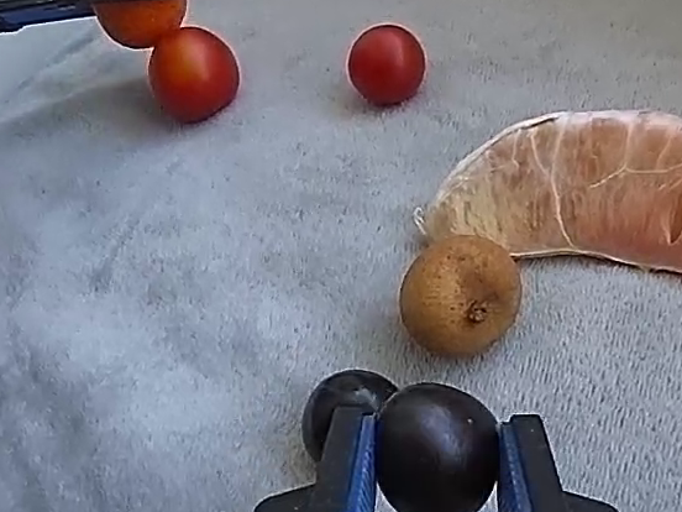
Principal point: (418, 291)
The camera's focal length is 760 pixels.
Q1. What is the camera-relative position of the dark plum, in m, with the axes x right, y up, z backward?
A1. (0.002, -0.033, -0.116)

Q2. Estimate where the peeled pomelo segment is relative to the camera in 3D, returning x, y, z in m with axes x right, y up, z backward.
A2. (0.055, 0.008, -0.176)

